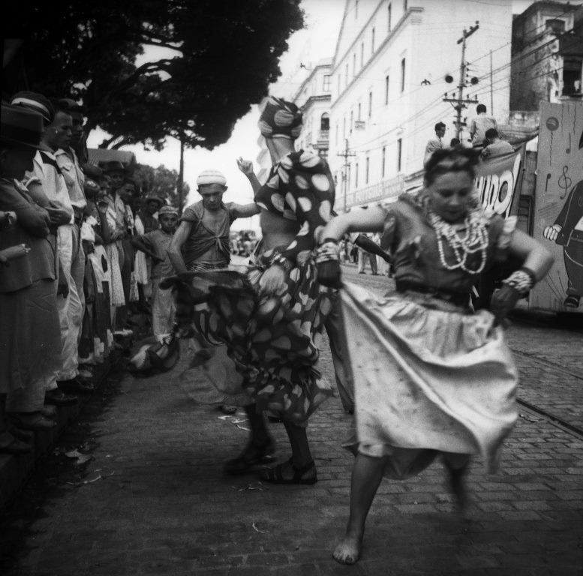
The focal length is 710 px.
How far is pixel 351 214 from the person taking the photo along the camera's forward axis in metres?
3.16

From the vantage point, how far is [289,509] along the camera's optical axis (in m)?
3.63

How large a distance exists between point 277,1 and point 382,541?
45.6 feet

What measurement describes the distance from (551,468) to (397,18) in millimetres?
42288

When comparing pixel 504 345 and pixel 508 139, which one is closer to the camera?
pixel 504 345

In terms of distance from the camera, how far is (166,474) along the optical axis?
165 inches

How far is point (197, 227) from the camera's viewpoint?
19.4ft

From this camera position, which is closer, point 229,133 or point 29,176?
point 29,176

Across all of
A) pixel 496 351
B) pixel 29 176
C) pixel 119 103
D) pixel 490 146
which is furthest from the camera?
pixel 119 103

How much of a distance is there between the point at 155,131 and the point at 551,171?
12854 millimetres

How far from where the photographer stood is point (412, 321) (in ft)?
10.0

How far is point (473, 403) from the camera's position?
292 centimetres

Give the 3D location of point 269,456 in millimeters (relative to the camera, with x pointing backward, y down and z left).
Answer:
(-4500, 1073, 139)

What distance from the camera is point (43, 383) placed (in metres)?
4.05

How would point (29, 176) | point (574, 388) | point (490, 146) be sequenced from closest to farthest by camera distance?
point (29, 176), point (574, 388), point (490, 146)

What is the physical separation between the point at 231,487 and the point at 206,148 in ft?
61.0

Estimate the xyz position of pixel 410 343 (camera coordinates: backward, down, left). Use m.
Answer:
(-2.99, 0.24, -0.50)

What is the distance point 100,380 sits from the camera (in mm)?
6875

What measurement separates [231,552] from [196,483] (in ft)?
3.21

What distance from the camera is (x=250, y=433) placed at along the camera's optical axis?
14.2ft

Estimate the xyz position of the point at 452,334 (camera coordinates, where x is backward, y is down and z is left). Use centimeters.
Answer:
(-305, 20, -70)

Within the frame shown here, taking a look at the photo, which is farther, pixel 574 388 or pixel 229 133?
pixel 229 133

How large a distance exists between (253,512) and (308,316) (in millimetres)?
1086
